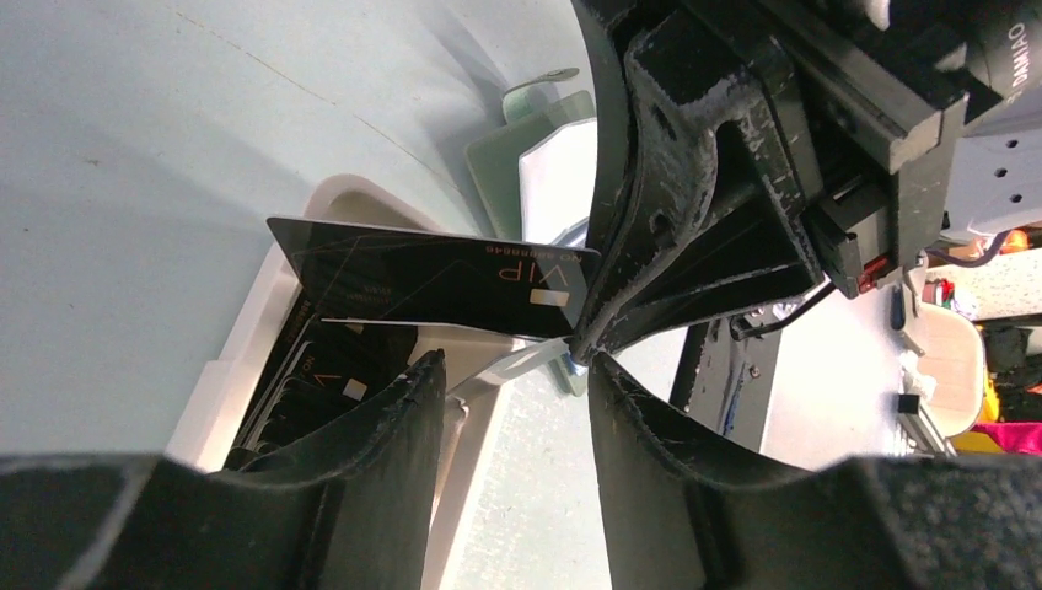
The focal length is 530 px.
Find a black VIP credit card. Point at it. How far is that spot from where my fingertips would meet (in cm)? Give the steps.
Where the fingertips would meet: at (519, 363), depth ≈ 14.9 cm
Black VIP credit card: at (388, 275), depth ≈ 14.0 cm
Ahead = object depth - fingertip depth = 14.0 - 14.9 = -0.9 cm
Right of the fingertips ≈ -3.4 cm
Down from the fingertips ≈ -2.4 cm
Straight-line distance = √(ahead² + right² + down²) = √((-0.9)² + (-3.4)² + (-2.4)²) = 4.3 cm
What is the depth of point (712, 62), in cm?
7.9
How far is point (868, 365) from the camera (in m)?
0.69
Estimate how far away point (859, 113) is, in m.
0.07
